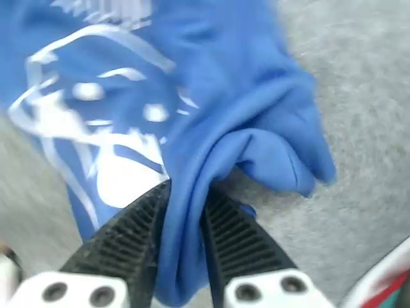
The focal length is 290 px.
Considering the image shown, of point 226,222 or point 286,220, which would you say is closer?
point 226,222

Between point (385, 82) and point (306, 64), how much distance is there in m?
0.053

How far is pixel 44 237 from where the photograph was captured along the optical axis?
234 millimetres

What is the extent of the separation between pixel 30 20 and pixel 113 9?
51 mm

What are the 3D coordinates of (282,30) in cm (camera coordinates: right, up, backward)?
(5.0, 7.3, -17.9)

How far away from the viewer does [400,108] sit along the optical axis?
193 mm

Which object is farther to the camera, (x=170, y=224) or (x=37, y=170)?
(x=37, y=170)

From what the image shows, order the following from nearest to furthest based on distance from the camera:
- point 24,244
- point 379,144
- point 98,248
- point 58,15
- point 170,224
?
point 98,248
point 170,224
point 58,15
point 379,144
point 24,244

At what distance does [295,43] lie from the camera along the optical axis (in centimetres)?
18.1

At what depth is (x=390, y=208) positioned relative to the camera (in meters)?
0.217

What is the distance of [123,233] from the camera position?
97mm

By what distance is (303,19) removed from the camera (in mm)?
177

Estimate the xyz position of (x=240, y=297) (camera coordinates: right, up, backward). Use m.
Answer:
(0.010, -0.037, -0.075)

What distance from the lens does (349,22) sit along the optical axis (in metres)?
0.177

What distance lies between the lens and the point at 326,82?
0.619 ft

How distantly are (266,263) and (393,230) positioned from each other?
7.47 inches

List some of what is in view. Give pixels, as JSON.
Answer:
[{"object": "blue shirt", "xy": [193, 116]}]

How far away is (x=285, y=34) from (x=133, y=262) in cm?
15.8
